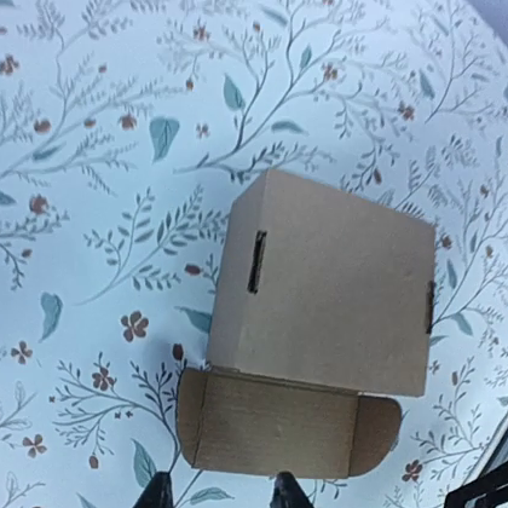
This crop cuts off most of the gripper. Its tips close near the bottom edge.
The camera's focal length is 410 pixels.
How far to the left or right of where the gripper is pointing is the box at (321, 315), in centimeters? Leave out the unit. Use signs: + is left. -5
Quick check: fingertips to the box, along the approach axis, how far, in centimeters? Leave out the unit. 11
